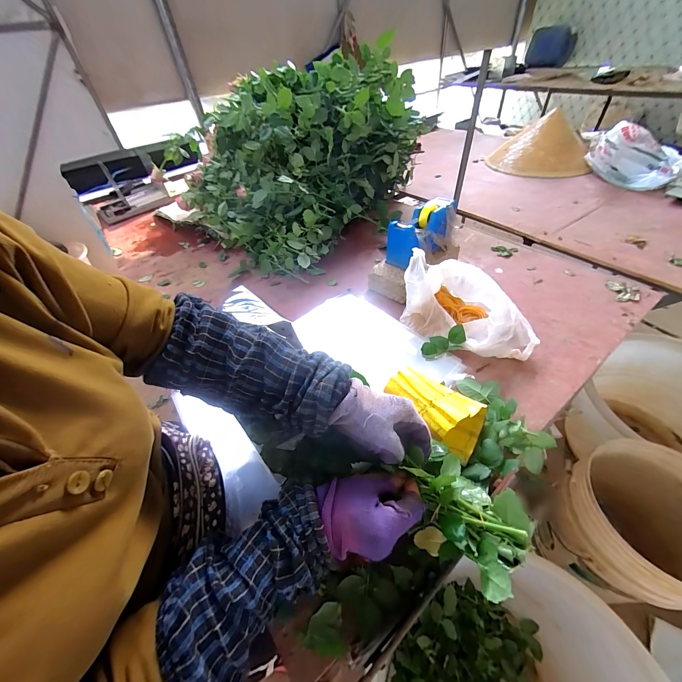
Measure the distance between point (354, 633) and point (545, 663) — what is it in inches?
33.12

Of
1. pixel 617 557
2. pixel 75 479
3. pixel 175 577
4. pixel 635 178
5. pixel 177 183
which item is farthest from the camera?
pixel 177 183

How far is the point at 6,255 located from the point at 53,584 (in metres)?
0.181

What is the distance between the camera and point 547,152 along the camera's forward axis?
1108 mm

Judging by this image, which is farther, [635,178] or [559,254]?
[635,178]

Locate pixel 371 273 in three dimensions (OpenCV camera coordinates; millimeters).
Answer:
(72, -159, 706)

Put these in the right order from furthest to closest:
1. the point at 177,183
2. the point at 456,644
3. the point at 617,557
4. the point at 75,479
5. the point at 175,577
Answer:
the point at 177,183 → the point at 456,644 → the point at 617,557 → the point at 175,577 → the point at 75,479

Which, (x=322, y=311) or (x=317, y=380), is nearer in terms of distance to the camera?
(x=317, y=380)

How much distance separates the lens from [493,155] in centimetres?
129.9

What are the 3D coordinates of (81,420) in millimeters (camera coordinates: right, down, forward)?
(-162, 50, 186)

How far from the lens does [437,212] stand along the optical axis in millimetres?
687

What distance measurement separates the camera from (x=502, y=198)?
38.63 inches

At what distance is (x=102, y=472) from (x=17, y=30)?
224.6 cm

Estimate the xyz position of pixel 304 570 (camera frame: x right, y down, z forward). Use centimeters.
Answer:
(-3.1, 20.0, 25.9)

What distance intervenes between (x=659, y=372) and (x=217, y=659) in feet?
5.117

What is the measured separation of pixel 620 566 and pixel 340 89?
1324 millimetres

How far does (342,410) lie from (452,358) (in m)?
0.322

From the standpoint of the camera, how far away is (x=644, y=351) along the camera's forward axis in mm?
1114

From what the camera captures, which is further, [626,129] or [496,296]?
[626,129]

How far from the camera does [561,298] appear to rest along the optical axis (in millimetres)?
650

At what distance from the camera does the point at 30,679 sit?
136 millimetres

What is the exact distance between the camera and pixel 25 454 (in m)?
0.155

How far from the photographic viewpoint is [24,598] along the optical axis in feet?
0.472
